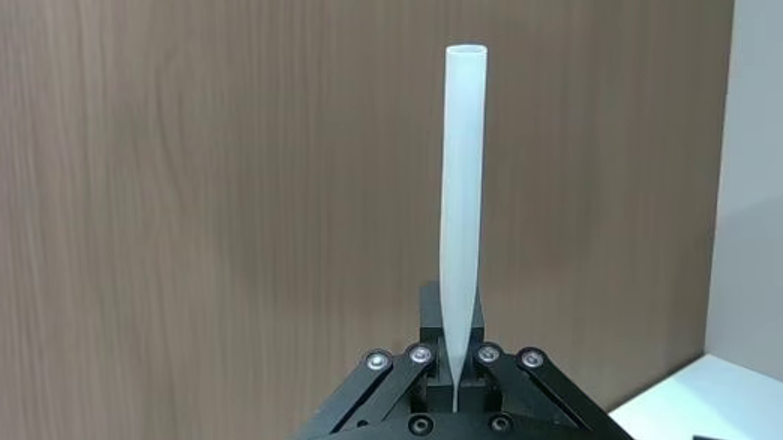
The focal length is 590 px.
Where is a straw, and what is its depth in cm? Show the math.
Location: (462, 197)
Edges: (453, 386), (466, 45)
Size in pixels = sqrt((466 - 453)^2 + (386 - 45)^2) = 341 px
Physical size: about 9.1 cm
Depth = focal length * physical size / size in pixels = 590 * 9.1 / 341 = 15.7 cm
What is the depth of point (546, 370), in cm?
15.4
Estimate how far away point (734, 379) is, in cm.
76.5
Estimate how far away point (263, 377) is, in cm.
38.6
